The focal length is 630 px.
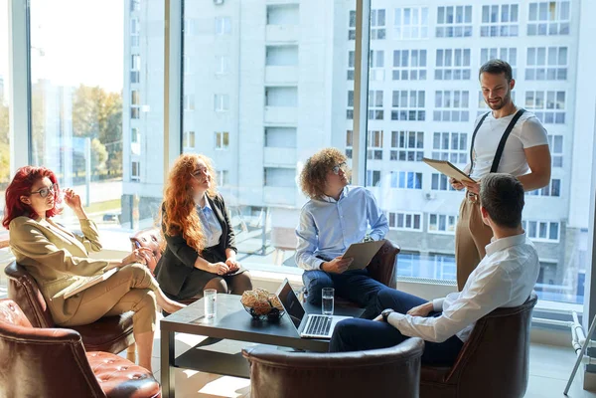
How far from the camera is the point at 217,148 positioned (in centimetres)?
534

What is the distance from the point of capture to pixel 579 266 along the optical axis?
441 centimetres

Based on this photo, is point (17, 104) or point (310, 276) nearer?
point (310, 276)

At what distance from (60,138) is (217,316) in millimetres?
3621

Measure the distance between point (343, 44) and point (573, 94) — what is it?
5.50ft

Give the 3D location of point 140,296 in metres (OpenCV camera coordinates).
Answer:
(-0.86, 0.53, 3.47)

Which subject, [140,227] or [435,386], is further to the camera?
[140,227]

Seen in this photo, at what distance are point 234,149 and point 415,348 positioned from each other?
3413mm

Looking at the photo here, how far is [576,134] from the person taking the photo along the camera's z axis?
14.3 feet

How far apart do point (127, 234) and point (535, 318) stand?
358cm

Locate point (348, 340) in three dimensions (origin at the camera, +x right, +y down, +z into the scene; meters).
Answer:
(0.20, 0.58, 2.59)

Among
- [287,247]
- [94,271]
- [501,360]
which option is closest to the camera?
[501,360]

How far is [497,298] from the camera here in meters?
2.45

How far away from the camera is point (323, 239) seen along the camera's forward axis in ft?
13.3

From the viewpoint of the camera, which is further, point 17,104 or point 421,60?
point 17,104

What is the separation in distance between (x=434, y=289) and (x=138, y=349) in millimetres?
2219

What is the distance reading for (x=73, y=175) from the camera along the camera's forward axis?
605 centimetres

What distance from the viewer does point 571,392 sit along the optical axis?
359cm

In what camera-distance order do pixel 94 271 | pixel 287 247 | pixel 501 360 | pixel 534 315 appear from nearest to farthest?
pixel 501 360
pixel 94 271
pixel 534 315
pixel 287 247

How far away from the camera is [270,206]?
17.3 feet

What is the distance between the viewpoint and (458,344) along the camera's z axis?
8.75 ft

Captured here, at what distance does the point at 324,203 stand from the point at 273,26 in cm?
176

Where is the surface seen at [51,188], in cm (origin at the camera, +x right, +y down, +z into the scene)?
(-135, -6, 346)
